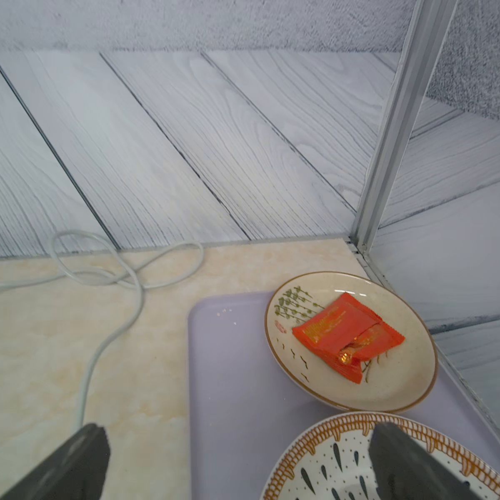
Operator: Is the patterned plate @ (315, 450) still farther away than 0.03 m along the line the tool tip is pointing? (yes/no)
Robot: Yes
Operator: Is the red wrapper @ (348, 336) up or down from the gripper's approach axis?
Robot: down
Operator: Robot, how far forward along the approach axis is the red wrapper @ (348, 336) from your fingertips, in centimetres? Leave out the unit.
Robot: 17.0
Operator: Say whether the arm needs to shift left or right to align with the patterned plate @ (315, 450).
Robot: right
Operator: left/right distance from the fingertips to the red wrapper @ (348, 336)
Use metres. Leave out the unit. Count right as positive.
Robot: +0.113
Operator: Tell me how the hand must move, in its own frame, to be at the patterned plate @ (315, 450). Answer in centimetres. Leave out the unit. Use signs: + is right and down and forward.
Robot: +5.7, +12.8, +6.9
